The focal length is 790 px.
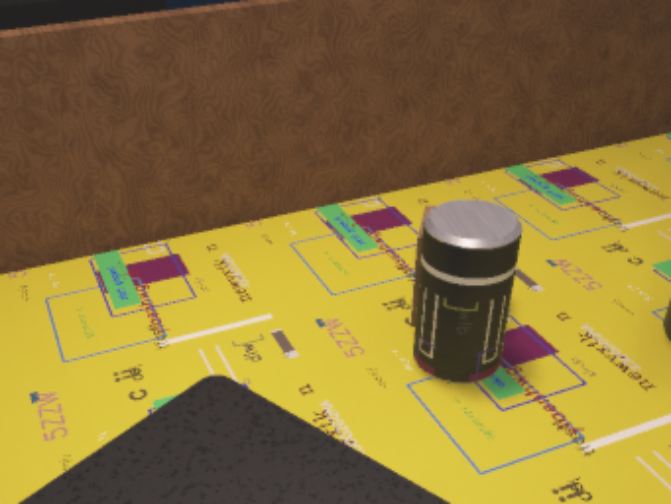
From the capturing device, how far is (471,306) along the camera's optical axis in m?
0.543

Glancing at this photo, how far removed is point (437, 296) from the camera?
0.550 meters

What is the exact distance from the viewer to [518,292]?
691 mm

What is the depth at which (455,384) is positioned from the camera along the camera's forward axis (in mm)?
583

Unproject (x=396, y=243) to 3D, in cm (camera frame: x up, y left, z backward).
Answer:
(0.7, -5.8, -76.4)

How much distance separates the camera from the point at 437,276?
1.782 ft

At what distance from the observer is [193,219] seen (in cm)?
77.9

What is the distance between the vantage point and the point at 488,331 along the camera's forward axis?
1.832ft

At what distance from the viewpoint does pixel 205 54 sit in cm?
71.0

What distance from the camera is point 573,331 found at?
25.26 inches
